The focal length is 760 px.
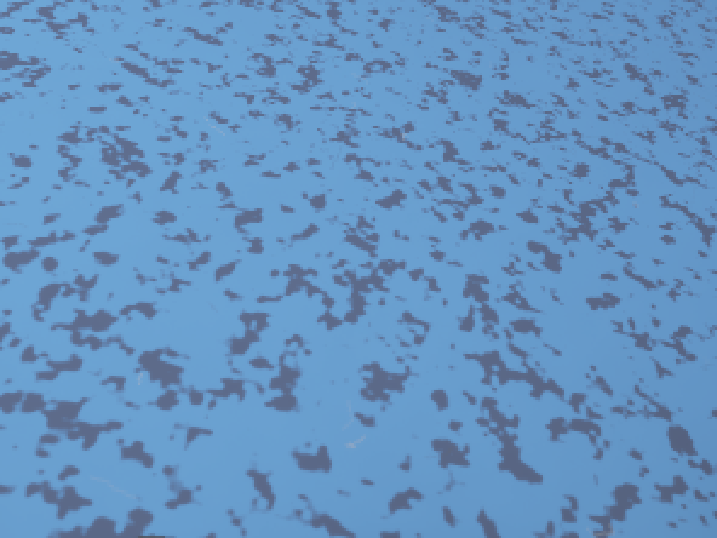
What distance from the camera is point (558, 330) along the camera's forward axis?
206mm

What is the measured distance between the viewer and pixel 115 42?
0.900ft

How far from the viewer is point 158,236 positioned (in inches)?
8.03

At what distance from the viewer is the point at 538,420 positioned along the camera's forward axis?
0.182 meters

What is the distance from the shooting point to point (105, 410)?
162mm

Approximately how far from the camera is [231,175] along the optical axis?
0.752ft

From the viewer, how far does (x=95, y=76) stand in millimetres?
255

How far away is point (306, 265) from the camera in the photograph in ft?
0.677
